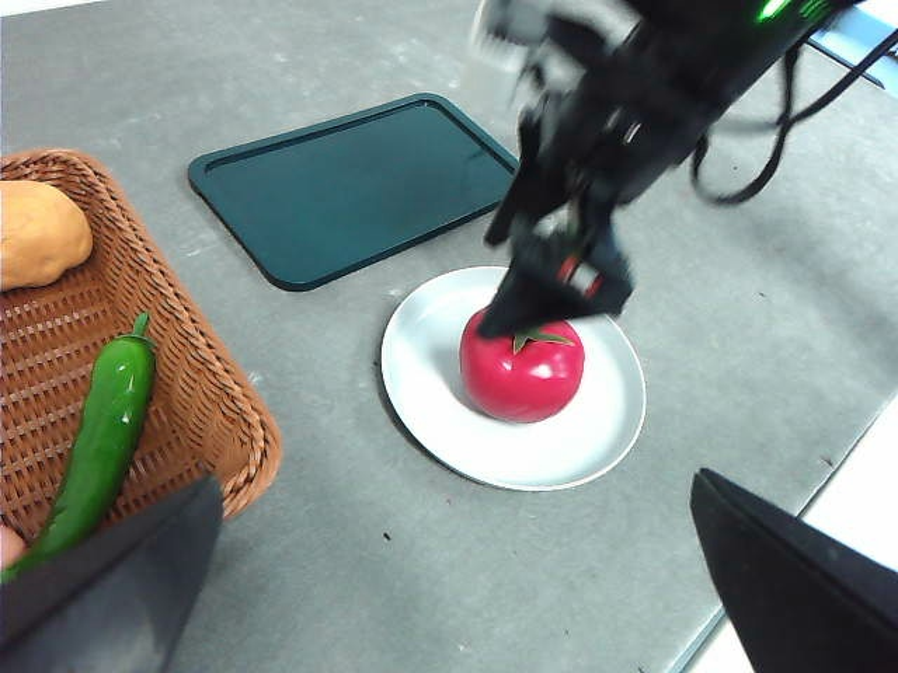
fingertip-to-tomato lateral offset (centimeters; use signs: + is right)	+4
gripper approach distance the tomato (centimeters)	25
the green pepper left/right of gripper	left
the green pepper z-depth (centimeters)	34
